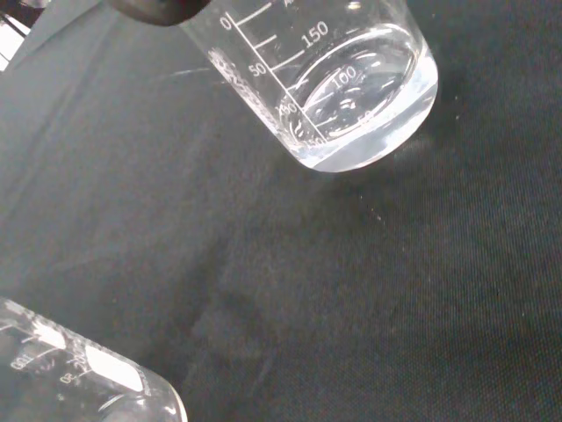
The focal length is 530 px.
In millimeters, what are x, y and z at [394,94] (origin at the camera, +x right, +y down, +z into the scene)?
(38, -40, 184)

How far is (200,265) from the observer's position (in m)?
0.219

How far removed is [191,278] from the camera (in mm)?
218

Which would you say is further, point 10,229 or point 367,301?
point 10,229

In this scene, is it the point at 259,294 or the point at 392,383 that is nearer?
the point at 392,383

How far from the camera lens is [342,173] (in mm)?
201

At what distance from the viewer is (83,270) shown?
27.3 cm

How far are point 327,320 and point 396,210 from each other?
42 millimetres

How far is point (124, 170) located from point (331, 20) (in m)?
0.185

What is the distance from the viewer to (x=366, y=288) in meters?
0.164

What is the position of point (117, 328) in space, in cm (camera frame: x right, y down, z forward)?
(-7.0, 4.9, 22.8)

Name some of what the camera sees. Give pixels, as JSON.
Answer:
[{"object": "graduated beaker", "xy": [330, 80]}]

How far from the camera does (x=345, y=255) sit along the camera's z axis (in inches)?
6.96

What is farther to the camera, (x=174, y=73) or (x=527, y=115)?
(x=174, y=73)

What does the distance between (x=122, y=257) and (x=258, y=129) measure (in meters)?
0.089

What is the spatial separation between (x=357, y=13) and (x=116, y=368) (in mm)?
130

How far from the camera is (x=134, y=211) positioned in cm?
27.8

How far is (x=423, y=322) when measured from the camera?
5.78 inches
